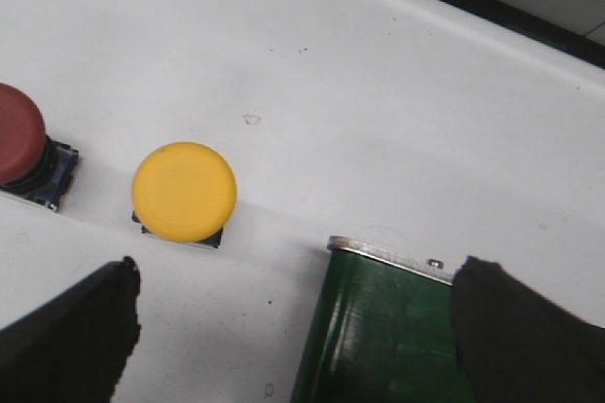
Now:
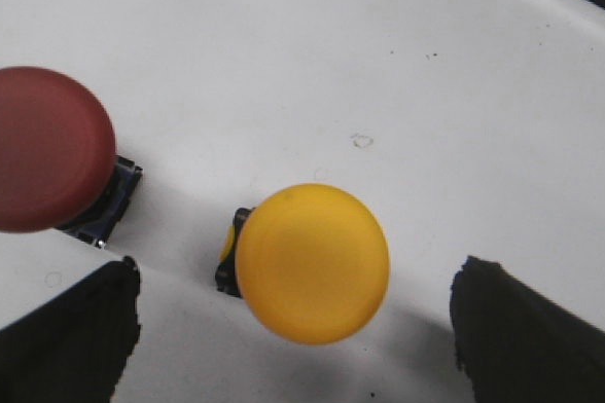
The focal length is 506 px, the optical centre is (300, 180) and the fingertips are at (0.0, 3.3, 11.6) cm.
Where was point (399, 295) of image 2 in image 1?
[286, 231]
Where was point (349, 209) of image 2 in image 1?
[205, 155]
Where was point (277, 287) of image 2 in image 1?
[158, 207]
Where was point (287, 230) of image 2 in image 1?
[163, 171]
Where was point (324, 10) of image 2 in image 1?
[214, 21]
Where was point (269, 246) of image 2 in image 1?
[151, 183]
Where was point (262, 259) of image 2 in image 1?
[147, 191]
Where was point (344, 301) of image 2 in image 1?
[203, 212]
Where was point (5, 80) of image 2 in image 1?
out of view
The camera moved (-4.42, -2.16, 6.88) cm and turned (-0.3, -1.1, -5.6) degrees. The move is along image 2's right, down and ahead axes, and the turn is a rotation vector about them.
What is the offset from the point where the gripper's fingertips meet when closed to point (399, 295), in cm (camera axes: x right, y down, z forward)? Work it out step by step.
Match in image 1: (286, 231)
Lens distortion: small
Corrected for the turn = (286, 231) rotated by (0.3, 1.1, 5.6) degrees = (291, 227)
Parallax in x = 291 - 399 = -108 px
Pixels from centre = 291 - 300 = -9 px
Depth = (focal length · move right - pixels from centre · move ahead) / parallax = (506 · (-4.42) - (-9) · 6.88) / (-108) = (-2236.52 - (-61.92)) / (-108) = -2174.6 / (-108) = 20.1 cm
Right of the camera = (x - centre x) · depth / focal length = (399 - 300) · 20.1 / 506 = 3.9 cm
Down from the camera = (y - centre y) · depth / focal length = (295 - 180) · 20.1 / 506 = 4.6 cm
Offset = (right, down, depth) - fingertips = (3.9, 4.6, 20.1) - (0.0, 3.3, 11.6) = (3.9, 1.3, 8.5) cm
Between the fingers? no
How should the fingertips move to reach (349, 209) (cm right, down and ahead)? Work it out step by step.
Match in image 1: (205, 155)
Lens distortion: small
Corrected for the turn = (205, 155) rotated by (0.3, 1.1, 5.6) degrees = (218, 144)
Parallax in x = 218 - 349 = -131 px
Pixels from centre = 218 - 300 = -82 px
Depth = (focal length · move right - pixels from centre · move ahead) / parallax = (506 · (-4.42) - (-82) · 6.88) / (-131) = (-2236.52 - (-564.16)) / (-131) = -1672.36 / (-131) = 12.8 cm
Right of the camera = (x - centre x) · depth / focal length = (349 - 300) · 12.8 / 506 = 1.2 cm
Down from the camera = (y - centre y) · depth / focal length = (209 - 180) · 12.8 / 506 = 0.7 cm
Offset = (right, down, depth) - fingertips = (1.2, 0.7, 12.8) - (0.0, 3.3, 11.6) = (1.2, -2.6, 1.2) cm
Between the fingers? no
